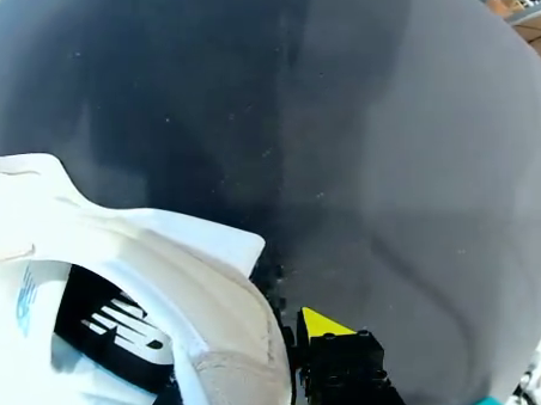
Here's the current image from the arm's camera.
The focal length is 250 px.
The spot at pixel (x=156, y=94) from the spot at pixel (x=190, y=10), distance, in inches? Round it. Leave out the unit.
3
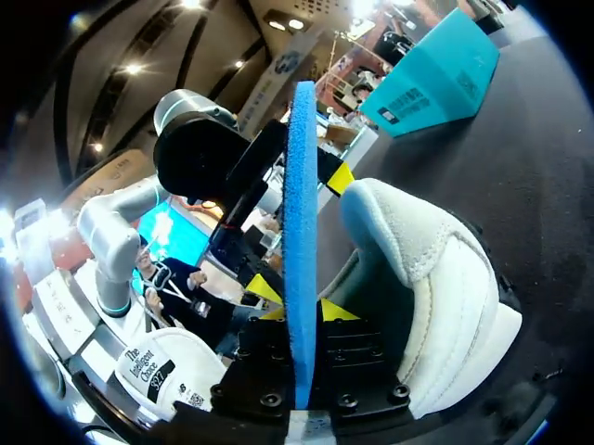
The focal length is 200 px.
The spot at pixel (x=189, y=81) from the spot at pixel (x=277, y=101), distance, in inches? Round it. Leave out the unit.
118
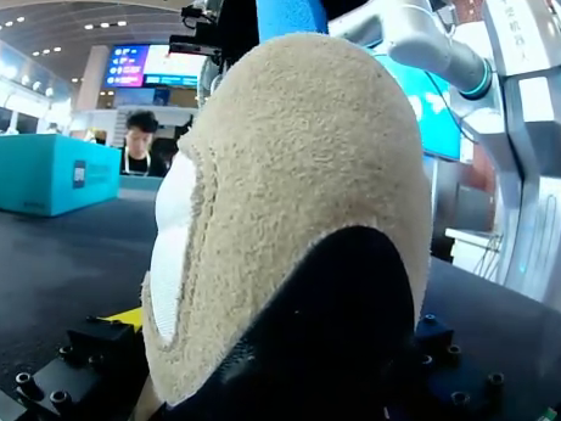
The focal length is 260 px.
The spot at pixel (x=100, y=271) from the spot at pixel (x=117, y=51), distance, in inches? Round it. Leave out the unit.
267
